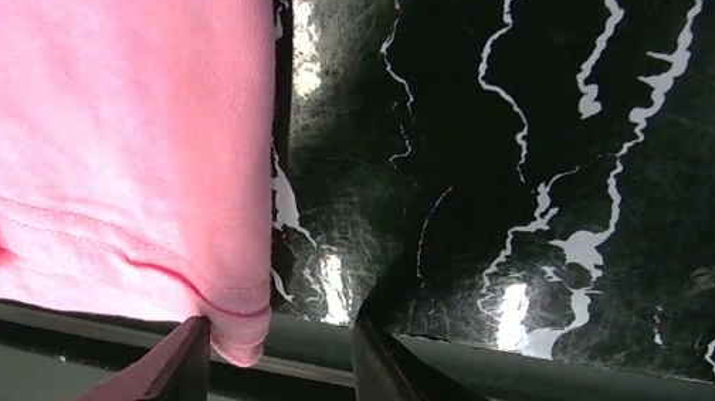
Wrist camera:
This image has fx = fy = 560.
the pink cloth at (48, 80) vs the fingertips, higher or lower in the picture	higher
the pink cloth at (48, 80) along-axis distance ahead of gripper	3.3 cm
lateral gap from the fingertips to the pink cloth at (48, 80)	5.3 cm left
